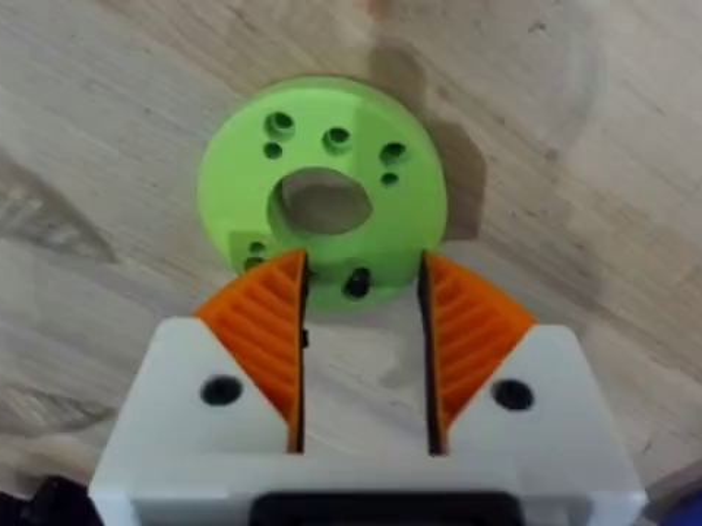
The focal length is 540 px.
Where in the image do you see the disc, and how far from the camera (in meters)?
(325, 146), 0.180 meters

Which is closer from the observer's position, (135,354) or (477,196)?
(477,196)

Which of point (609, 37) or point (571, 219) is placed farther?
point (571, 219)

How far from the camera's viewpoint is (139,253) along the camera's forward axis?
0.227 metres

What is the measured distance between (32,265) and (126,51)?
110 millimetres

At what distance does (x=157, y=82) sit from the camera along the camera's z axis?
7.31 inches

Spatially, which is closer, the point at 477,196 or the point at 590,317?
the point at 477,196

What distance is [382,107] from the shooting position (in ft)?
0.603

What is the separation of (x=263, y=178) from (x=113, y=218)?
0.250 feet

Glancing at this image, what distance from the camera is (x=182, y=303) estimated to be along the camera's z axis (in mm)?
242

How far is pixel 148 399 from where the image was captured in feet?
0.447

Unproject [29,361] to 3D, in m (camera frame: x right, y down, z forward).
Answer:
(-0.160, 0.049, 0.269)

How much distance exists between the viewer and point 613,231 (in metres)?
0.208

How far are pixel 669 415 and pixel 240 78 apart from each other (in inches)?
9.99

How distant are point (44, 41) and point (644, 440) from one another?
0.319 m

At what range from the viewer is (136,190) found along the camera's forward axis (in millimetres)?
210

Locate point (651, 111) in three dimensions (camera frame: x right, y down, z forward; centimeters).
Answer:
(10.3, -5.2, 18.2)

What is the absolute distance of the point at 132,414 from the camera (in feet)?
0.432
